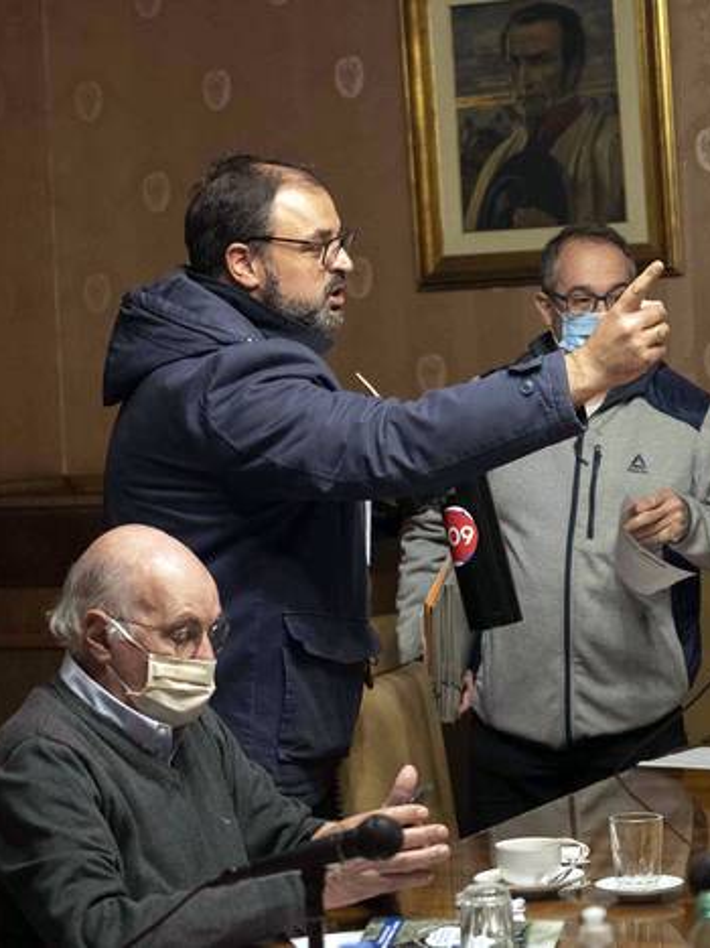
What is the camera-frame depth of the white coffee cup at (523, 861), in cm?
239.3
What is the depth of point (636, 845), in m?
2.40
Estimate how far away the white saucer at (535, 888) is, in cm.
240.0
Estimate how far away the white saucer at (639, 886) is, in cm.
233.8
